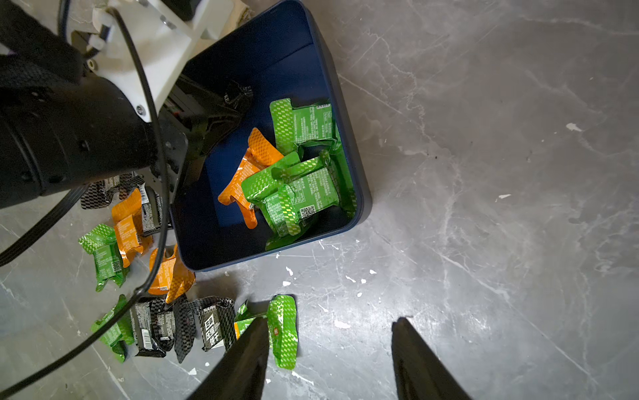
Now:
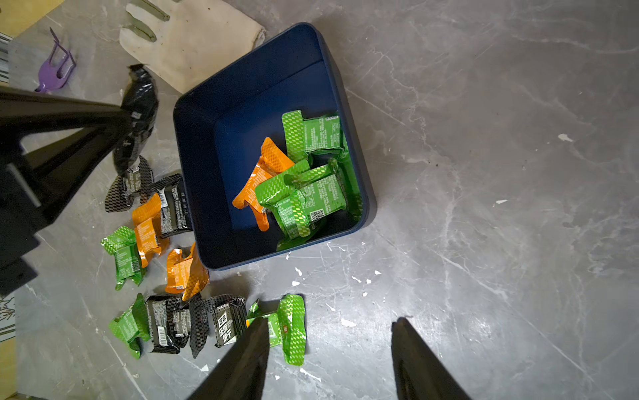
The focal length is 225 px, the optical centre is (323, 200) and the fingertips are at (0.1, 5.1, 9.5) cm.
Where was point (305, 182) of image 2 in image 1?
[294, 176]
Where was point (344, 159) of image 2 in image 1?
[337, 151]
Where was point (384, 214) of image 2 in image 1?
[380, 210]
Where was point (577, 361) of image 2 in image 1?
[581, 363]
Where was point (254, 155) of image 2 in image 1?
[241, 147]
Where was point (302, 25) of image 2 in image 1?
[289, 3]
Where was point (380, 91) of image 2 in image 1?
[376, 77]
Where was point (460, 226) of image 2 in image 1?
[460, 223]
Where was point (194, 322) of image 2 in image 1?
[179, 325]
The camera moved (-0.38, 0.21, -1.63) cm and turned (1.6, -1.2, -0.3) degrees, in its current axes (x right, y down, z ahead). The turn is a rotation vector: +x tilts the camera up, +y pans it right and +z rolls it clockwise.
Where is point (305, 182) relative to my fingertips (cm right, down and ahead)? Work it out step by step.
Match in image 1: (294, 176)
Lens distortion: small
Without the rotation = (294, 176) rotated by (-1.6, 1.2, 0.3) degrees = (299, 182)
Parallax in x = 299 - 305 = -6 px, too small to triangulate
Estimated depth ~ 23.2 cm
Right of the camera ~ -1.9 cm
Down from the camera ~ -1.7 cm
From the fingertips = (right, down, depth) - fingertips = (-1.9, -1.7, 23.2) - (0.1, 5.1, 9.5) = (-2.0, -6.8, 13.7) cm
Between the fingers? no
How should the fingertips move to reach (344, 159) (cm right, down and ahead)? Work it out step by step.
Match in image 1: (337, 151)
Lens distortion: small
Without the rotation = (337, 151) rotated by (-1.6, 1.2, 0.3) degrees = (342, 158)
Parallax in x = 342 - 344 = -2 px, too small to triangulate
Estimated depth ~ 23.6 cm
Right of the camera ~ 2.2 cm
Down from the camera ~ -4.0 cm
From the fingertips = (right, down, depth) - fingertips = (2.2, -4.0, 23.6) - (0.1, 5.1, 9.5) = (2.1, -9.1, 14.1) cm
Between the fingers? no
